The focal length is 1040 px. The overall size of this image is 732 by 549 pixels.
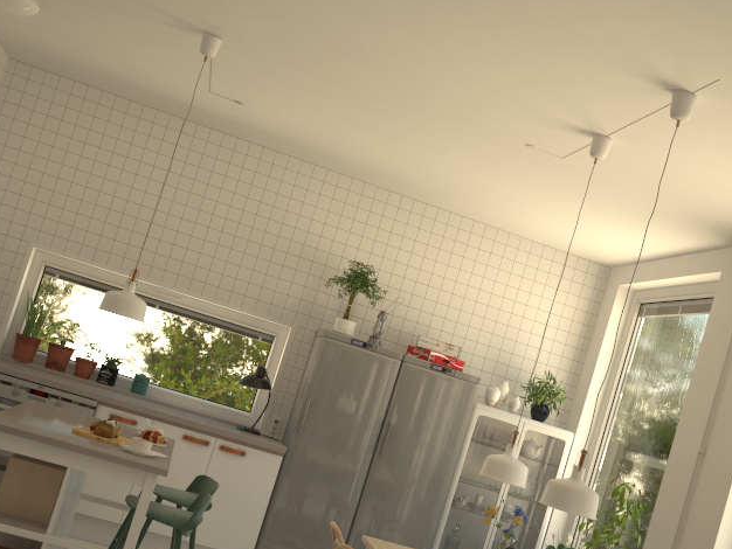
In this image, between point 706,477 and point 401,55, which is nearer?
point 401,55

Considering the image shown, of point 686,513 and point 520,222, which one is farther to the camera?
point 520,222

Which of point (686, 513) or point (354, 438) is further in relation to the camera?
point (354, 438)

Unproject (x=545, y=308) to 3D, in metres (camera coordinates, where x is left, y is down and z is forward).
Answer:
(-1.36, 0.26, 7.81)

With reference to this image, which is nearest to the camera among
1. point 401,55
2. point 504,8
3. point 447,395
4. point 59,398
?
point 504,8

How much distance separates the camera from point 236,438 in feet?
22.3

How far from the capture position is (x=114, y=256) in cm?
733

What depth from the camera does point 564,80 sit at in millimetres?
4287

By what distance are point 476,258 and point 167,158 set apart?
92.0 inches

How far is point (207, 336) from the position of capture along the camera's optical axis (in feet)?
24.8

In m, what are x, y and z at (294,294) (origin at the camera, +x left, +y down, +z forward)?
(0.51, 0.15, 7.51)

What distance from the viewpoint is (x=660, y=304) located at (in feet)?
23.8

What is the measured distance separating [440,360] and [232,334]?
1.55 meters

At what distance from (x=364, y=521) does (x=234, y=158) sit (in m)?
2.72

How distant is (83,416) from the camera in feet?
18.6

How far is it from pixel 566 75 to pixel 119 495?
4.09 meters

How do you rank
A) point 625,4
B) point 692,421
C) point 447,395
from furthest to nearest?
point 447,395
point 692,421
point 625,4

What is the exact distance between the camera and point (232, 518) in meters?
6.79

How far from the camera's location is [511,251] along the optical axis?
25.6 ft

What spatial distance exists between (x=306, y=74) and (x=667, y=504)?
314 cm

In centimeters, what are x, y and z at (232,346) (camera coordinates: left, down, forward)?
(97, 53, 760)

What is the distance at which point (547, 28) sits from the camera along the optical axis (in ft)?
12.6

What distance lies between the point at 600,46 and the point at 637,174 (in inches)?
61.7
